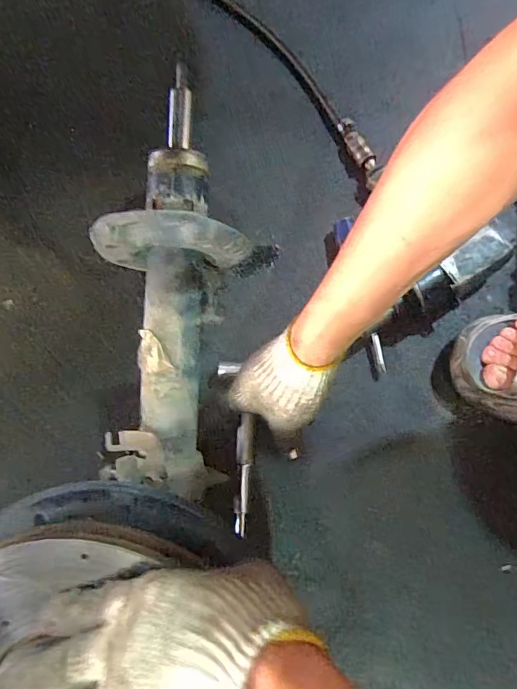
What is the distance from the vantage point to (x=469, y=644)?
48.7 centimetres

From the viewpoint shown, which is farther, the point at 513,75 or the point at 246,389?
the point at 246,389

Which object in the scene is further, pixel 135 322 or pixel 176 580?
pixel 135 322

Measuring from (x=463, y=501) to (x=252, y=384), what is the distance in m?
0.299

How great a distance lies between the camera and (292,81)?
2.226 feet

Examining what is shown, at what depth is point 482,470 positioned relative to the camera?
543 millimetres

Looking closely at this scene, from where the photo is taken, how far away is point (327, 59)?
1.154 m

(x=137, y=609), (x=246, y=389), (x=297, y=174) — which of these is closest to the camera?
(x=137, y=609)

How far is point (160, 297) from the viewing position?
1.447 ft

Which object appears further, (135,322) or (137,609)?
(135,322)

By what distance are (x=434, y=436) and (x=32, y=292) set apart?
50.6 cm

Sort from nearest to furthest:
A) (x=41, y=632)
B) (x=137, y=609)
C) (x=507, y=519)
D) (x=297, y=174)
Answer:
(x=137, y=609) < (x=41, y=632) < (x=507, y=519) < (x=297, y=174)

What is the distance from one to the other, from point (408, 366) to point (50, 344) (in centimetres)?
42.6

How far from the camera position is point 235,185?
0.606 meters

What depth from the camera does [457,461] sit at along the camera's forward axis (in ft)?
1.785

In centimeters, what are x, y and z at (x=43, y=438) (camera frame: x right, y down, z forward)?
(-23.4, 10.3, 51.1)

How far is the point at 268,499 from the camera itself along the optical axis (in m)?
0.509

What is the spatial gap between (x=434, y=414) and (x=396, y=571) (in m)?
0.178

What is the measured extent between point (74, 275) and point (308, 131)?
1.219ft

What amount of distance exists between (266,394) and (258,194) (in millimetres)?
310

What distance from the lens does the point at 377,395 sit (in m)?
0.553

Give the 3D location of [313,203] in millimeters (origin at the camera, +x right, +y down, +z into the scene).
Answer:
(72, -185, 614)

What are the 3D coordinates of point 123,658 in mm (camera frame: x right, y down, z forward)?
(-68, 158, 237)
